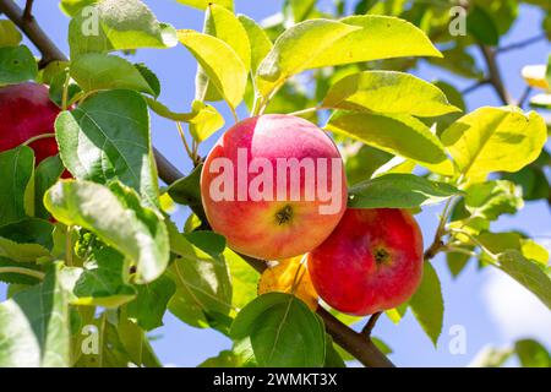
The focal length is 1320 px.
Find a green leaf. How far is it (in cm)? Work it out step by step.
Location: (387, 94)
Edges: (329, 90), (458, 109)
Size in pixels = √((458 − 329)² + (109 − 90)²) = 130 px
True size ≈ 6.7 cm
Distance = focal length × true size / size in pixels = 1320 × 6.7 / 130 = 68.0 cm
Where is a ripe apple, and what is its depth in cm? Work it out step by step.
Location: (273, 186)
Edges: (207, 214), (341, 158)
Size in pixels = √((341 − 207)² + (214 − 158)²) = 145 px
True size ≈ 7.1 cm
Distance = focal length × true size / size in pixels = 1320 × 7.1 / 145 = 64.6 cm
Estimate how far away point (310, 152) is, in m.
0.648
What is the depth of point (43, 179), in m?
0.643
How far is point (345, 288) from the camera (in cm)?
69.9
